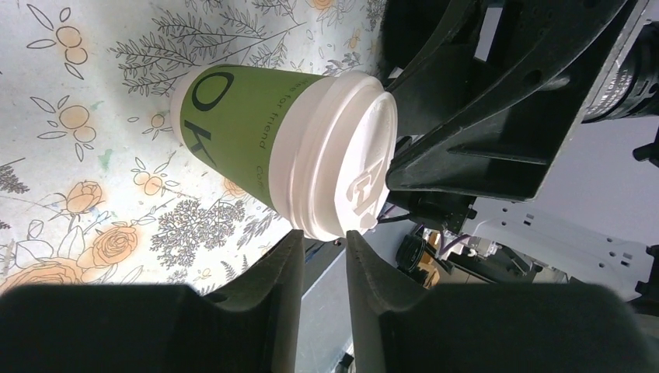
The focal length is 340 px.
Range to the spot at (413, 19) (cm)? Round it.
37

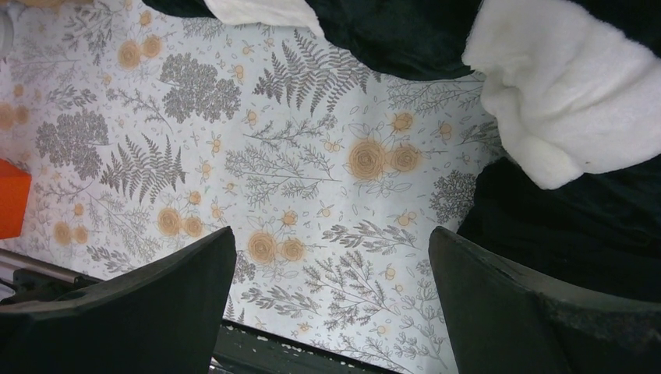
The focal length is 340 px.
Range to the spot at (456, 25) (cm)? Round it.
21

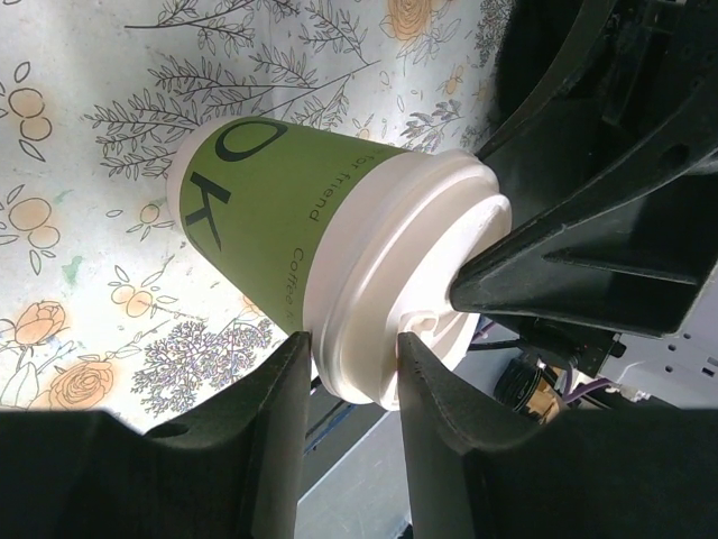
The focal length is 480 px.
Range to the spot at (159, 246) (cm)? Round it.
21

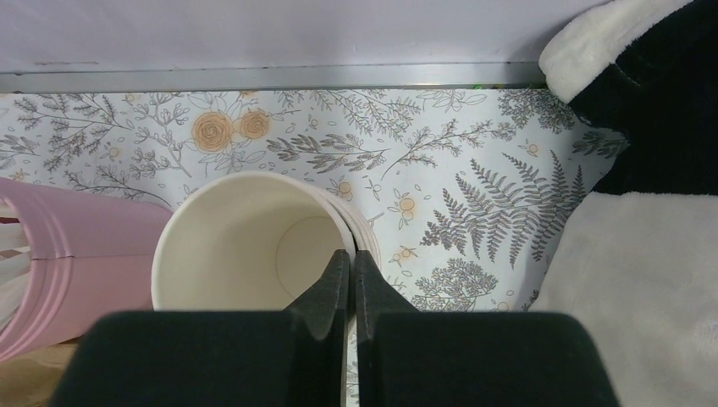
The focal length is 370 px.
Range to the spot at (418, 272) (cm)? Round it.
32

